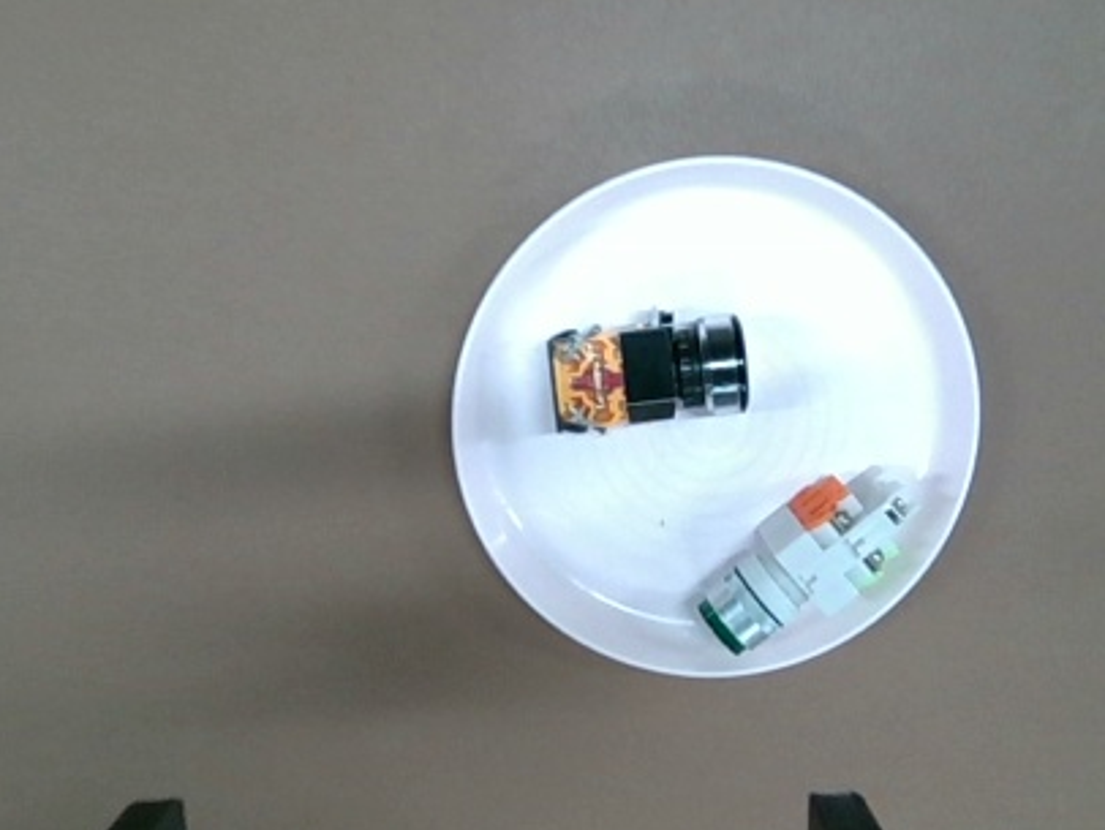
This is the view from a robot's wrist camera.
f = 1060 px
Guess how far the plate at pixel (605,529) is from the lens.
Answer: 391 mm
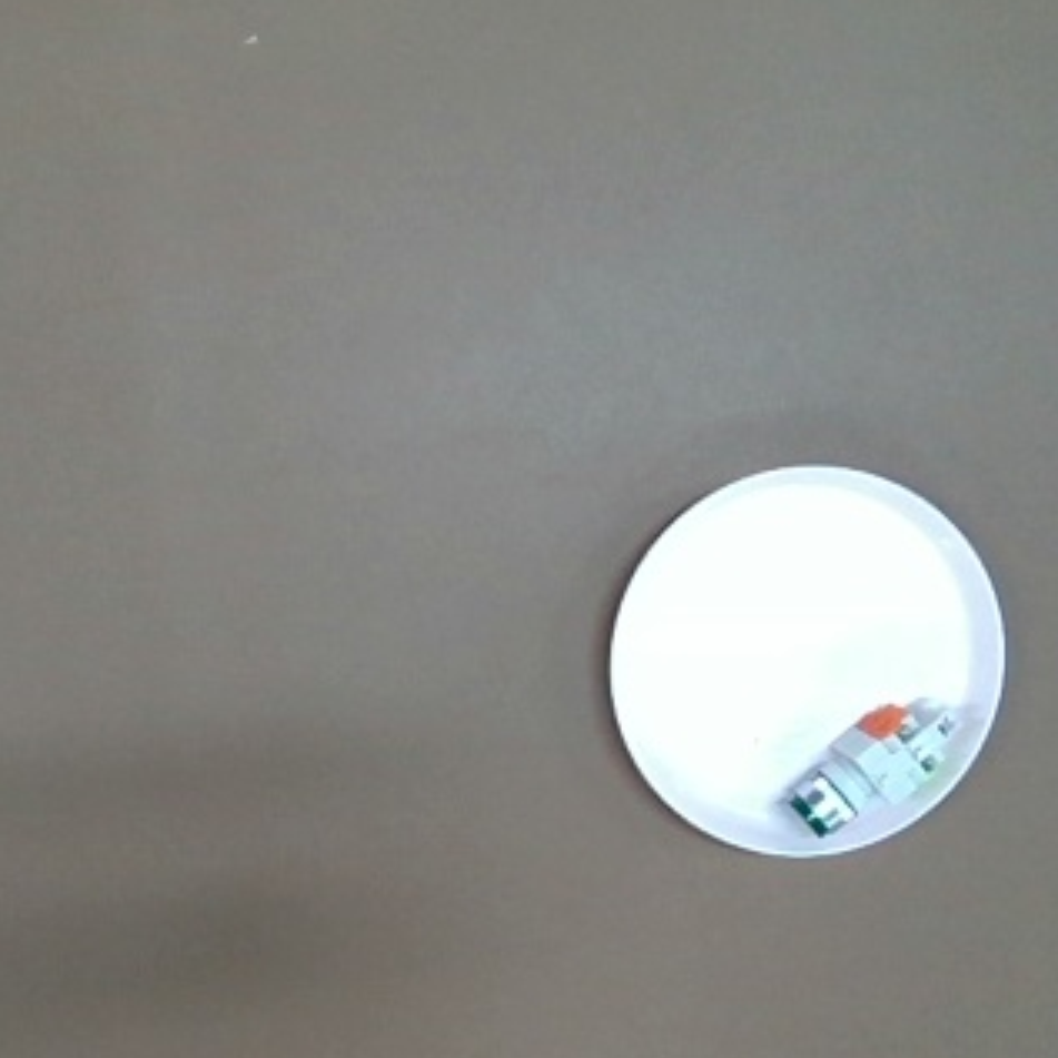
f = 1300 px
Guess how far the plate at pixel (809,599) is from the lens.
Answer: 615 mm
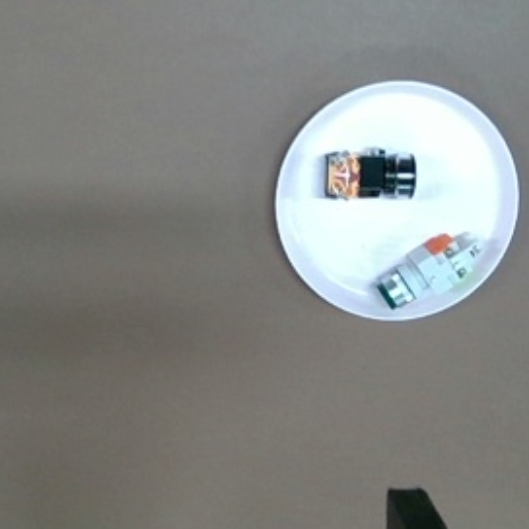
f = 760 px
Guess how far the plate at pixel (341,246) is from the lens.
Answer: 596 mm
